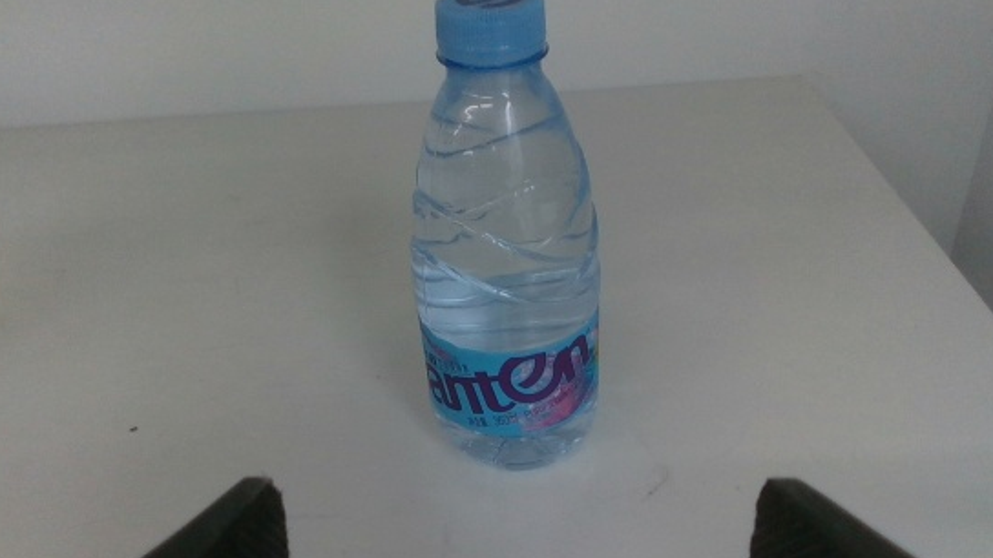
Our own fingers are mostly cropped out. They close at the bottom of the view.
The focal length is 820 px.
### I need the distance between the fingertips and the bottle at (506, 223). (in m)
0.149 meters

